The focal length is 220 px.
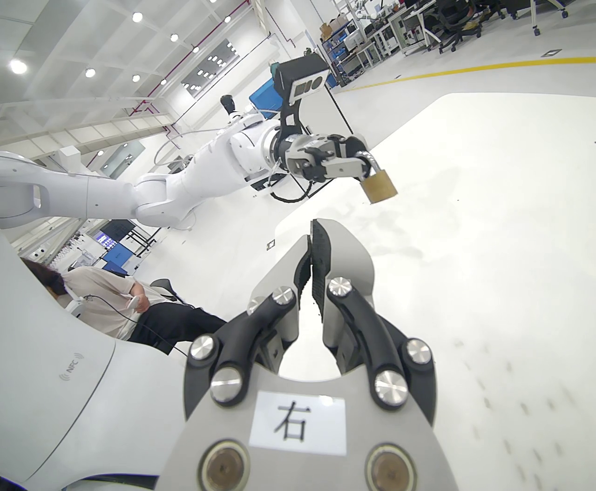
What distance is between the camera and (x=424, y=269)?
0.27 m

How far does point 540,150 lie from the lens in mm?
270

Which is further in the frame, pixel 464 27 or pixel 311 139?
pixel 464 27

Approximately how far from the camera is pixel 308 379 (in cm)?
27.7

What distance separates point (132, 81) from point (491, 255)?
6.88 m

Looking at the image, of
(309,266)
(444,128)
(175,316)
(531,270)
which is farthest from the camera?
(175,316)

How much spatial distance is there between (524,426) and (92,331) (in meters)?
0.52

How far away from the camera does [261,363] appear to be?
0.08 m

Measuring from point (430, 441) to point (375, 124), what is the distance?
3.20 metres

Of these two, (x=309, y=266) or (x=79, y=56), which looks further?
(x=79, y=56)

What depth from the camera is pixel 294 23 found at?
190.39 inches

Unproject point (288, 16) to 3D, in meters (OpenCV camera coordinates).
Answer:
(-0.259, -5.000, 4.770)

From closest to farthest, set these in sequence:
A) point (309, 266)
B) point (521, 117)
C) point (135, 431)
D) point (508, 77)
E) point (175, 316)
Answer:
point (309, 266) < point (135, 431) < point (521, 117) < point (175, 316) < point (508, 77)

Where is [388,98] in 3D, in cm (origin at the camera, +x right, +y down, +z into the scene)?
(127.1, -200.0, 314.9)

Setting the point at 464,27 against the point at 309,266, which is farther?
the point at 464,27

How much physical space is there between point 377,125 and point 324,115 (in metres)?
1.08

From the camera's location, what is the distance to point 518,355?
0.542 ft

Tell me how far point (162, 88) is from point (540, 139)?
23.476 feet

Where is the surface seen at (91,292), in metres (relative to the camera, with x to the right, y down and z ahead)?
(-1.002, 0.266, 1.015)

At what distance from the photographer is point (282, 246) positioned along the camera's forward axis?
0.58 meters

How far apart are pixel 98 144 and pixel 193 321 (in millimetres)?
5579

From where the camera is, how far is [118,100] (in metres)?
4.71

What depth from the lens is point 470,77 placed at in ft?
6.84
